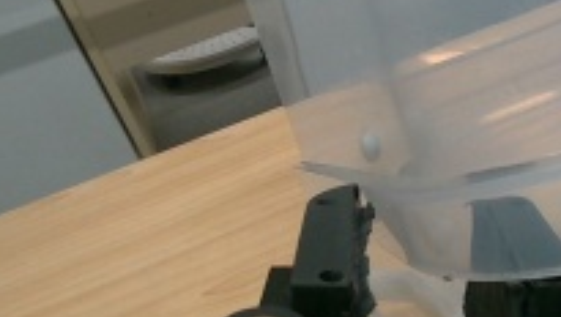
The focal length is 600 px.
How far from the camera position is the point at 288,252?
367 mm

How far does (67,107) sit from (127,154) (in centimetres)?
17.4

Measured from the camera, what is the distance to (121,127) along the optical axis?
148.1 cm

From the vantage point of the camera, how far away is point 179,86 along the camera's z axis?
6.717ft

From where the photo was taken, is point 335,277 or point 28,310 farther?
point 28,310

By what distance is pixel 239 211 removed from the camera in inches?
16.35

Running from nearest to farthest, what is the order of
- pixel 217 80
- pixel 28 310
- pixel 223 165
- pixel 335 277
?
pixel 335 277 → pixel 28 310 → pixel 223 165 → pixel 217 80

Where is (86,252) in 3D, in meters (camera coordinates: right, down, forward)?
(-0.132, 0.066, 0.425)

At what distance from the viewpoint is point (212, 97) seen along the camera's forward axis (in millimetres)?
1915

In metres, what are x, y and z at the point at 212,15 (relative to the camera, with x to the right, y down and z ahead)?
(-0.154, -0.334, 1.450)

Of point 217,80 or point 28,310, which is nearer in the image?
point 28,310

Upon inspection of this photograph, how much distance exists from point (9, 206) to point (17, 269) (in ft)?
3.798

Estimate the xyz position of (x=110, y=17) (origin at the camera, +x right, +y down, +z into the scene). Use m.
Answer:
(-0.367, -0.308, 1.391)

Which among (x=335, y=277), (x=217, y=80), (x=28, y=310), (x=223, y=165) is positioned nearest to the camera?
(x=335, y=277)

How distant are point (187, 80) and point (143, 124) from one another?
43.4 centimetres

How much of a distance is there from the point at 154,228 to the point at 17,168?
45.37 inches

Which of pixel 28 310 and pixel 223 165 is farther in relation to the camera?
pixel 223 165

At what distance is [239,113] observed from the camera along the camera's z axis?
5.852ft

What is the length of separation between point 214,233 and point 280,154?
0.293ft

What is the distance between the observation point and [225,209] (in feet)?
1.382

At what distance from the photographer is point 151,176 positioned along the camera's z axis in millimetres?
484

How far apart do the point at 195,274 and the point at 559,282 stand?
32.1 centimetres

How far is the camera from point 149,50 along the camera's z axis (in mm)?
1446
